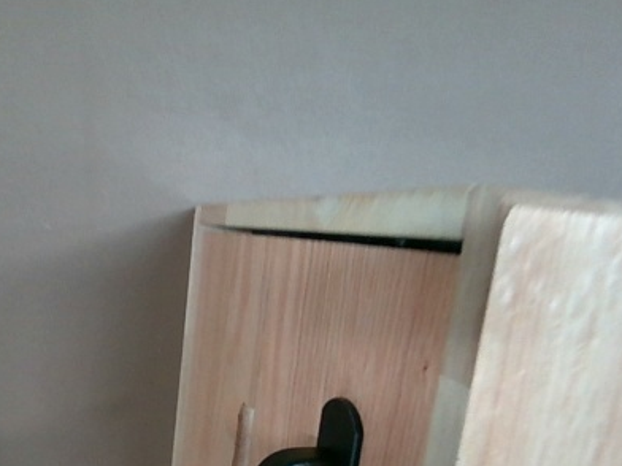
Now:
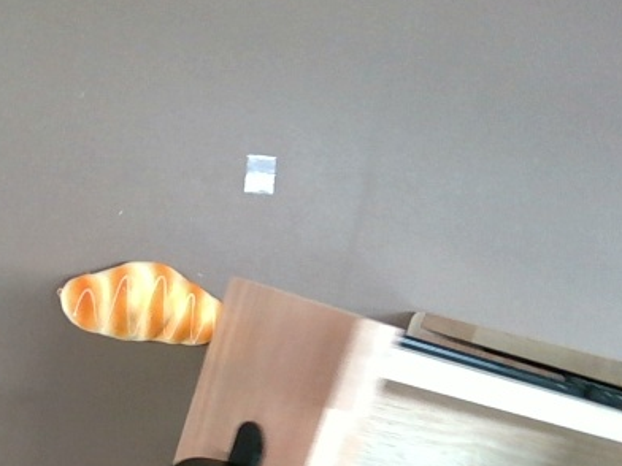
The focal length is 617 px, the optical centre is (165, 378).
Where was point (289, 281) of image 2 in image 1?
[20, 200]
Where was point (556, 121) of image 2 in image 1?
out of view
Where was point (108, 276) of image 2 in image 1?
out of view
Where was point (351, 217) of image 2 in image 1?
[78, 107]
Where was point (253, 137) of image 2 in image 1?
out of view
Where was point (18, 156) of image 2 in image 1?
out of view
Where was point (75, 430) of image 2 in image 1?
out of view
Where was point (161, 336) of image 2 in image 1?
out of view
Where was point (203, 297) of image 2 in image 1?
out of view
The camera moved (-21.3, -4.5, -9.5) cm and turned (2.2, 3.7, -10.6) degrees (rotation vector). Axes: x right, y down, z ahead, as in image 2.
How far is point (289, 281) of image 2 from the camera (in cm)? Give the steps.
Same point in image 1: (20, 200)
Lens distortion: small
Without the rotation = (20, 200) rotated by (-2.2, -3.7, 10.6) degrees = (13, 195)
Disparity in x = 13 - 289 = -276 px
Pixels from centre = 13 - 165 = -152 px
Depth = (focal length × move right - pixels from centre × move ahead) / disparity = (617 × (-21.3) - (-152) × (-9.5)) / (-276) = (-13142.1 - 1444) / (-276) = -14586.1 / (-276) = 52.8 cm
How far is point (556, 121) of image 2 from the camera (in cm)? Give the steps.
Same point in image 1: out of view, so can't triangulate
Depth ≈ 54.4 cm
